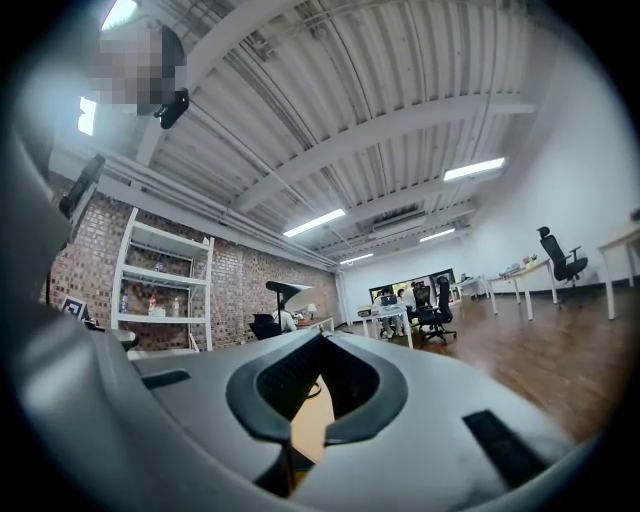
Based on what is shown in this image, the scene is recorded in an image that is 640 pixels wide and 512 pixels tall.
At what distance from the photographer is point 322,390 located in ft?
1.497

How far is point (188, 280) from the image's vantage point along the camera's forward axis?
4.005 feet
